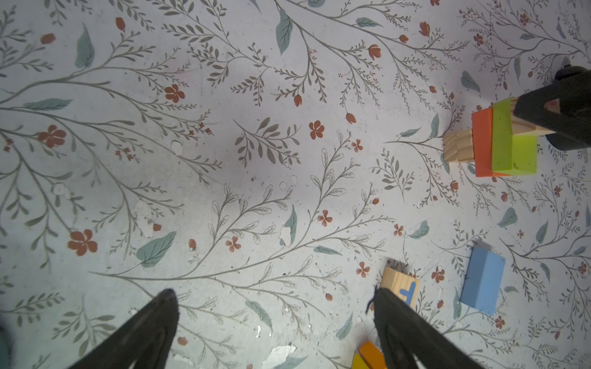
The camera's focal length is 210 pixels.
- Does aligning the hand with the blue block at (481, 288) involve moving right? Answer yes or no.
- yes
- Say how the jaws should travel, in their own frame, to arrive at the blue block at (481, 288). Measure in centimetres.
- 21.6cm right, 10.5cm down, 8.5cm forward
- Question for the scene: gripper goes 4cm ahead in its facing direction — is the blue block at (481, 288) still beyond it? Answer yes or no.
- yes
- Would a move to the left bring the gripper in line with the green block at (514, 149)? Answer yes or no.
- no
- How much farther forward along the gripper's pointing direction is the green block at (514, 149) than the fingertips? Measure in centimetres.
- 10.6cm
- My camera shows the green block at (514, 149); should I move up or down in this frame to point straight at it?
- up
